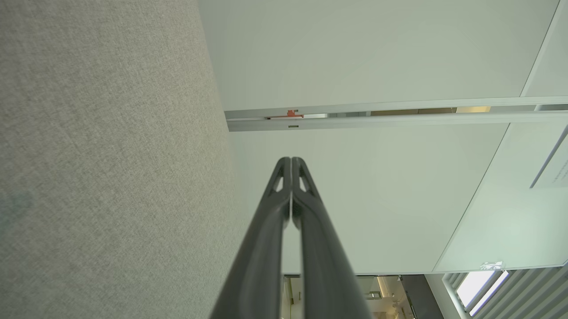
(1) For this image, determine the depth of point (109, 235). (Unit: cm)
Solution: around 15.8 cm
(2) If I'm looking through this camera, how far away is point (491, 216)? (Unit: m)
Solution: around 0.906 m
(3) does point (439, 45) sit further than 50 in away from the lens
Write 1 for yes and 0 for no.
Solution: 0
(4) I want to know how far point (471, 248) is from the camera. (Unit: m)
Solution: around 1.009 m
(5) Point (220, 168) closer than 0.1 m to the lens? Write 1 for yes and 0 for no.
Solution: 0
